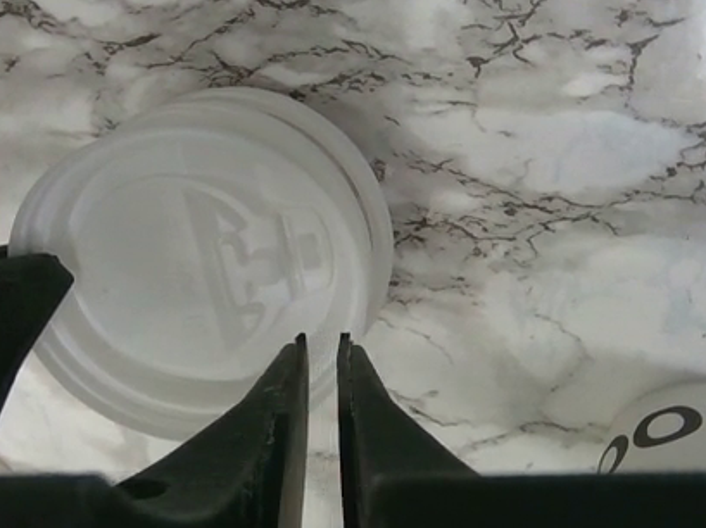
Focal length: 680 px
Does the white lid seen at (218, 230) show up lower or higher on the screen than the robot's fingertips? higher
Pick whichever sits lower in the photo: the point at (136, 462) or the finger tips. the point at (136, 462)
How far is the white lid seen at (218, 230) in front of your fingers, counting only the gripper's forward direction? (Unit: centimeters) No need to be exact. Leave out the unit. 4
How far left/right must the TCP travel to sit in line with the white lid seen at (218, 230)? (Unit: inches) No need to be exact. 1 left
